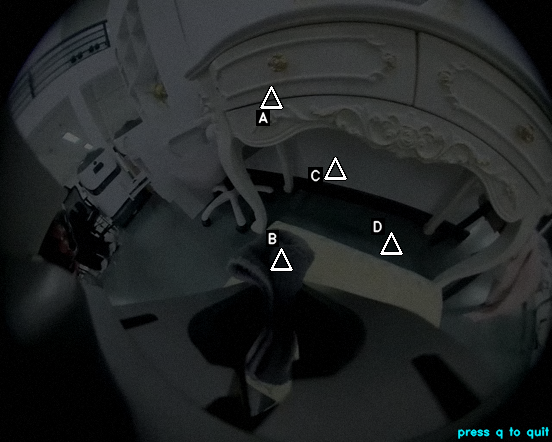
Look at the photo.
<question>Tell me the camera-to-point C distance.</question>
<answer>0.681 m</answer>
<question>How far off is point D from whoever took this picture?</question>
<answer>0.570 m</answer>
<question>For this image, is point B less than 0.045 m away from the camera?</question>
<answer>no</answer>
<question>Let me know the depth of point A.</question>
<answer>0.186 m</answer>
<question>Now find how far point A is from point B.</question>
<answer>0.267 m</answer>
